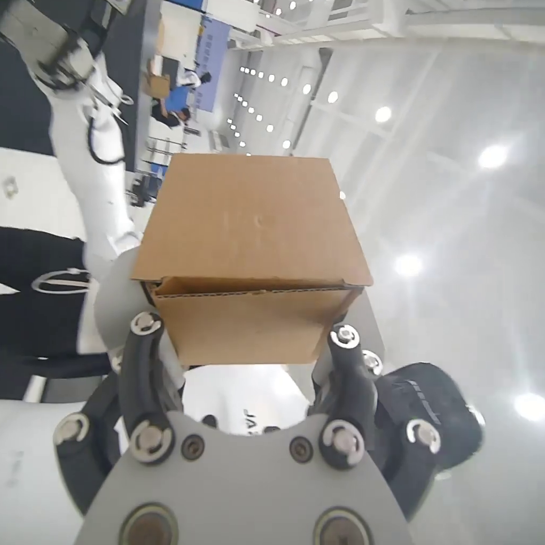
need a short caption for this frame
Gripper holding a cardboard box
Need depth of the carton at pixel (250, 251) from the camera. [centimeters] Round it.
~9 cm
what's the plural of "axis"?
axes
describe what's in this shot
A gripper with dark fingers is holding a brown cardboard box in a large, brightly lit hall, with a white robot arm to the left and people in the background.
open gripper how much for the carton at pixel (250, 251), in centimeters? Round it.
~8 cm
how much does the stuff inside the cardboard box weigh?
Can't tell from a photo what's in the box, if anything, or what it weighs.
